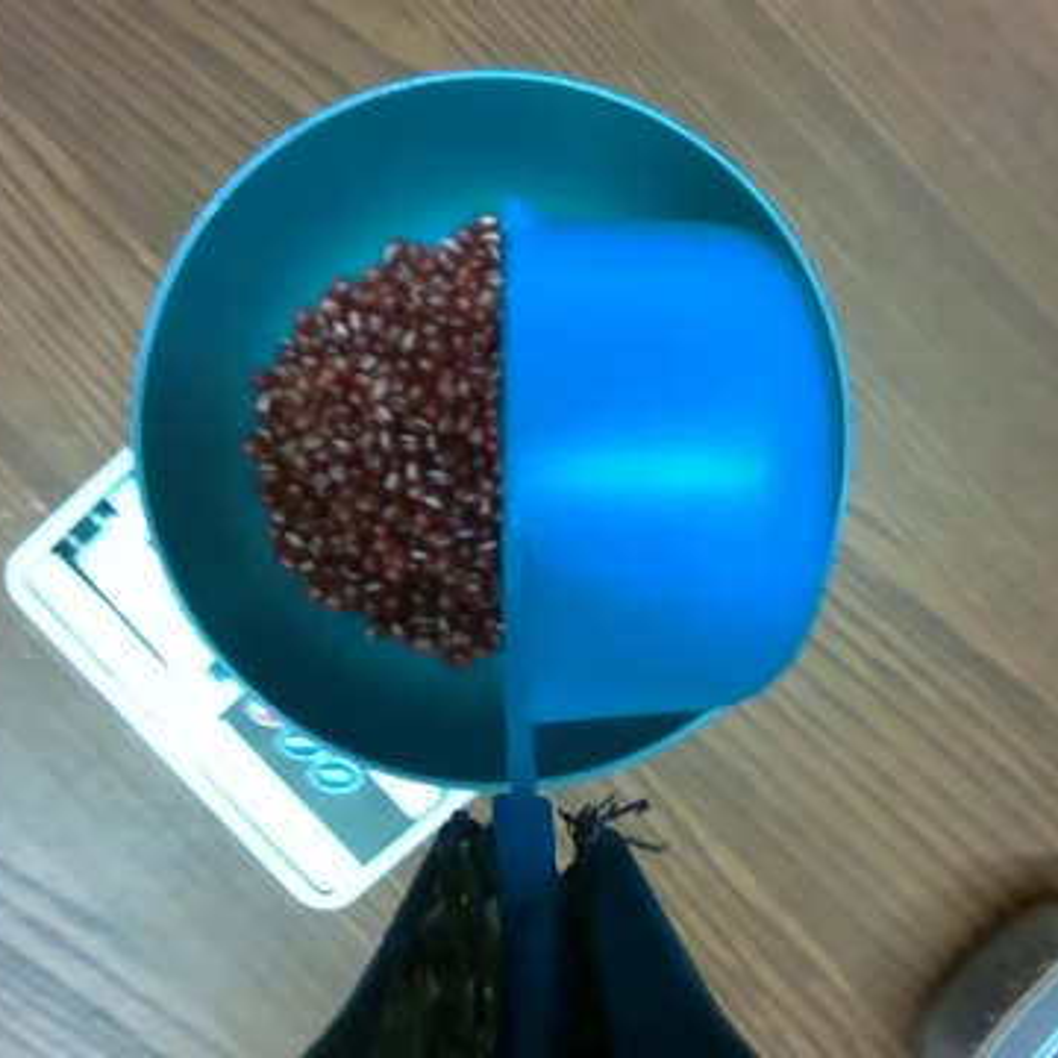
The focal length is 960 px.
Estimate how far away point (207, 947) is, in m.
0.32
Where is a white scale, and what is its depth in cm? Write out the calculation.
Pixel: (327, 821)
Endpoints: (53, 513), (400, 860)
Size in pixels = √((400 − 53)² + (860 − 513)²) = 491 px
True size ≈ 15.4 cm
Depth = focal length × true size / size in pixels = 960 × 15.4 / 491 = 30.1 cm
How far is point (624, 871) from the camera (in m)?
0.08
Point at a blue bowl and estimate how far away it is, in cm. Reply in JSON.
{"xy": [439, 145], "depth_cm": 24.3}
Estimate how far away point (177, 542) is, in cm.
22.1
